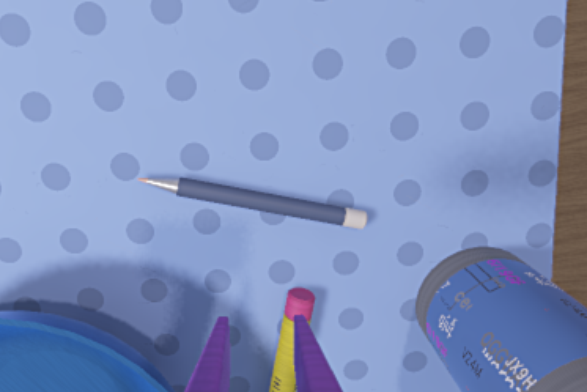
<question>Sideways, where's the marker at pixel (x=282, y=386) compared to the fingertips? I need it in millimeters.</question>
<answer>Measured left/right from the fingertips, the marker at pixel (x=282, y=386) sits 13 millimeters right.</answer>
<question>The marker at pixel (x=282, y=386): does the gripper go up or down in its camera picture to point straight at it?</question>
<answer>In the camera picture, the jaws need to travel toward the marker at pixel (x=282, y=386) by going down.</answer>
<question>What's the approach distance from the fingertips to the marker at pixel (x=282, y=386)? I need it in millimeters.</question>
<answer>Moving straight along its axis, the tool tip reaches the level of the marker at pixel (x=282, y=386) after 103 millimeters.</answer>
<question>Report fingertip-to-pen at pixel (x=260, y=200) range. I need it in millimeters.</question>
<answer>The straight-line distance between the gripper tips and the pen at pixel (x=260, y=200) is 108 millimeters.</answer>
